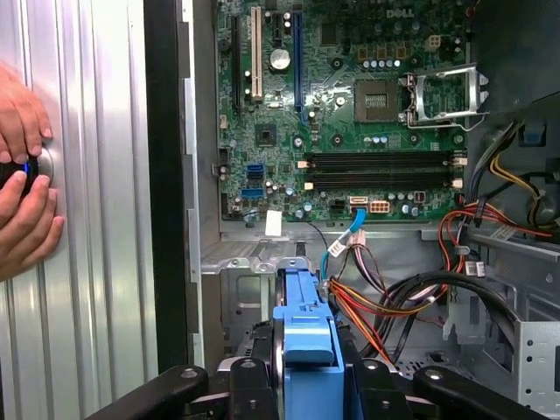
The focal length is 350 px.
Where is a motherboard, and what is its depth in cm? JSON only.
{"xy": [325, 137], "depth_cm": 34.8}
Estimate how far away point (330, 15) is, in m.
0.339
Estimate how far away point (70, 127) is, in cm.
38.0
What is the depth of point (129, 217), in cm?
38.3
